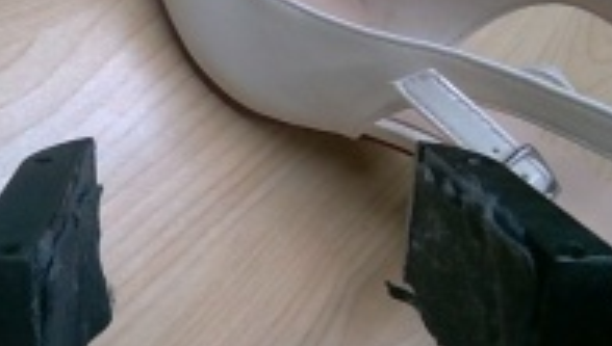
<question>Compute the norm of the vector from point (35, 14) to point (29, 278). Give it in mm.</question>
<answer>Straight line: 146 mm.</answer>
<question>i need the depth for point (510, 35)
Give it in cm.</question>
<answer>It's roughly 31 cm from the lens.</answer>
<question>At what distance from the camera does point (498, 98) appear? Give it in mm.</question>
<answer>About 165 mm from the camera.</answer>
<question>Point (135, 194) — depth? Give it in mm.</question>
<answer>I'd estimate 187 mm.</answer>
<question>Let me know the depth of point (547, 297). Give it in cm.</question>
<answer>8 cm or so.</answer>
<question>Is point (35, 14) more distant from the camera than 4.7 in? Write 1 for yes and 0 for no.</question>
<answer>1</answer>
